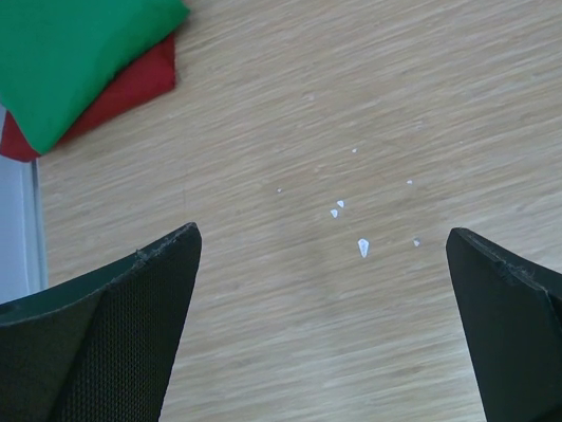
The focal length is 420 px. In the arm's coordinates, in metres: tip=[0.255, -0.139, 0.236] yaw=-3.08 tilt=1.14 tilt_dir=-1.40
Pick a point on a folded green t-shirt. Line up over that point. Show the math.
Folded green t-shirt: at (82, 25)
Where the gripper would land: (392, 269)
Error right in the picture ~ -0.301 m
Error up in the picture ~ 0.249 m
Picture right, in the arm's axes = (cos(yaw), sin(yaw)) = (cos(-3.08), sin(-3.08)) = (-0.998, -0.062)
Picture up, in the arm's axes = (-sin(yaw), cos(yaw)) = (0.062, -0.998)
Move = error right * picture right + error up * picture up = -0.301 * (-0.998, -0.062) + 0.249 * (0.062, -0.998) = (0.316, -0.230) m
New position = tip + move = (0.255, -0.139) + (0.316, -0.230) = (0.571, -0.369) m
Distance to move = sqrt(0.316**2 + (-0.230)**2) = 0.391 m
Lined up before the move (within 0.02 m)? 0.391 >= 0.02, so no
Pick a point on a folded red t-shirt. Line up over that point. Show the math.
Folded red t-shirt: at (136, 91)
Where the gripper would land: (392, 269)
Error right in the picture ~ -0.259 m
Error up in the picture ~ 0.188 m
Picture right, in the arm's axes = (cos(yaw), sin(yaw)) = (cos(-3.08), sin(-3.08)) = (-0.998, -0.062)
Picture up, in the arm's axes = (-sin(yaw), cos(yaw)) = (0.062, -0.998)
Move = error right * picture right + error up * picture up = -0.259 * (-0.998, -0.062) + 0.188 * (0.062, -0.998) = (0.270, -0.172) m
New position = tip + move = (0.255, -0.139) + (0.270, -0.172) = (0.525, -0.311) m
Distance to move = sqrt(0.270**2 + (-0.172)**2) = 0.320 m
Lined up before the move (within 0.02 m)? 0.320 >= 0.02, so no
